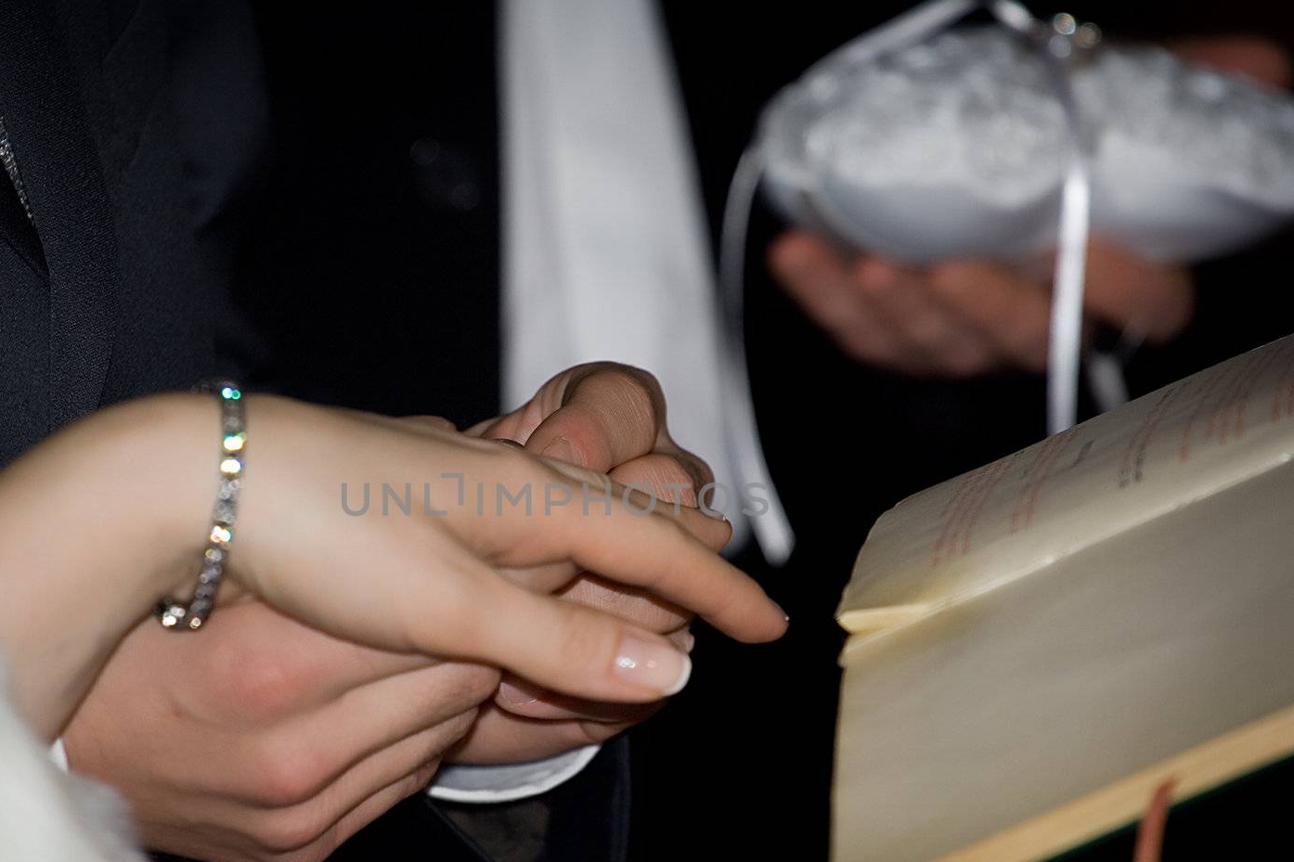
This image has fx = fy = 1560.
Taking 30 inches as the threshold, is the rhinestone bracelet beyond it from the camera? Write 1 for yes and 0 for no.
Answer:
0
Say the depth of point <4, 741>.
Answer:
About 14.3 inches
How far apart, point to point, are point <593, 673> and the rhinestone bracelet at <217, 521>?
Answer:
About 4.4 inches
